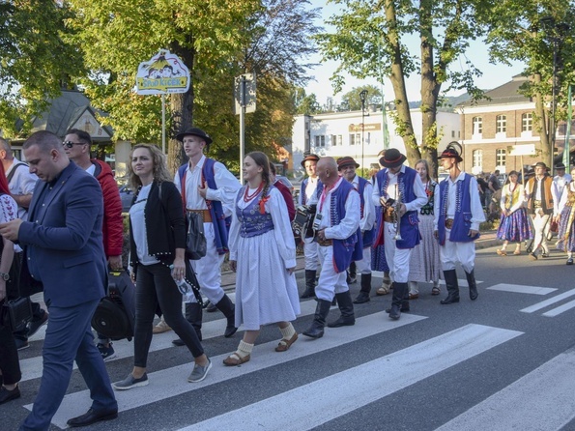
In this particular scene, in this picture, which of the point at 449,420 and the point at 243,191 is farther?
the point at 243,191

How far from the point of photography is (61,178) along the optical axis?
364 cm

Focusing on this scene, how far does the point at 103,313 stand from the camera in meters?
4.76

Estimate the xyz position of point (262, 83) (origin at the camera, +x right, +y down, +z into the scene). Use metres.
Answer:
(-1.21, -6.34, 29.65)

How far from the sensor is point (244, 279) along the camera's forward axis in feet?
18.0

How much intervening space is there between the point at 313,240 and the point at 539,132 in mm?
24414

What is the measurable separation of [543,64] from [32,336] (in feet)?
79.6

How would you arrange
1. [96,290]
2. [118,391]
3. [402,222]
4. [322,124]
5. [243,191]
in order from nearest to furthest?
[96,290]
[118,391]
[243,191]
[402,222]
[322,124]

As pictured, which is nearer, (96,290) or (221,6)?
(96,290)

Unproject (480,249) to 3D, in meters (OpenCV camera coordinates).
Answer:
(4.47, 0.79, 14.39)

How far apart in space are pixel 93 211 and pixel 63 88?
111 ft

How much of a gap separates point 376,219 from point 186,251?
4.31 m

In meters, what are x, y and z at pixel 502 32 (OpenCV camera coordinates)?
(7.04, -6.01, 20.42)

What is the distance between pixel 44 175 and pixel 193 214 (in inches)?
62.9

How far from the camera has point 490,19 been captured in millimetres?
19692

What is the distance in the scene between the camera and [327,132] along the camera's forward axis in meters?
76.4

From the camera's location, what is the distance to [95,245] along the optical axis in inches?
149

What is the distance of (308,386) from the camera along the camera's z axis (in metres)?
4.82

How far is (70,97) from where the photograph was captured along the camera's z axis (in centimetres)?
3414

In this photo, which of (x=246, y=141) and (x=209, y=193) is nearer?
(x=209, y=193)

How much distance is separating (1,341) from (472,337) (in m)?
4.39

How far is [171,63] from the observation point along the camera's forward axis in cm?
1004

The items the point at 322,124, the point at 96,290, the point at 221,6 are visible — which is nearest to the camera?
the point at 96,290
